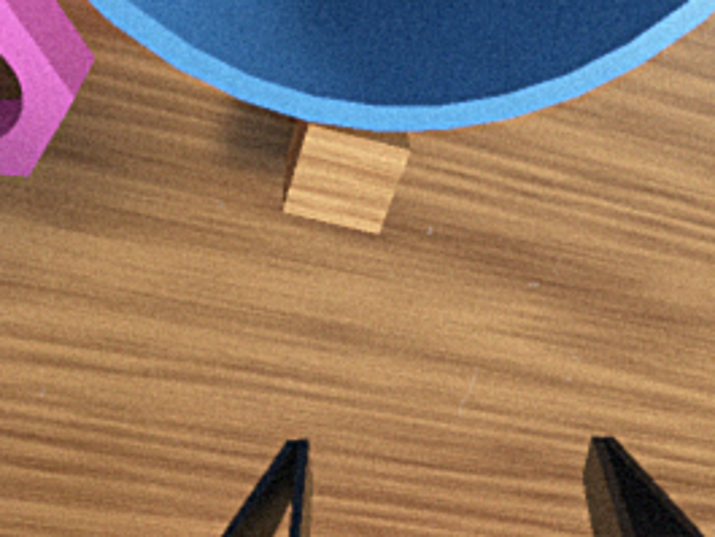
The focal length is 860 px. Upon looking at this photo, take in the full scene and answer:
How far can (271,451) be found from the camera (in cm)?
27.0

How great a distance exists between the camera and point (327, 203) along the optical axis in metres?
0.19

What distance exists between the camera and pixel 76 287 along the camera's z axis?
0.749 feet

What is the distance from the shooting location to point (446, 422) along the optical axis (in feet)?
0.87

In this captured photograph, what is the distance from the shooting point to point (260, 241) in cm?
22.2

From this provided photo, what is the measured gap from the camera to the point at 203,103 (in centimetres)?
19.8
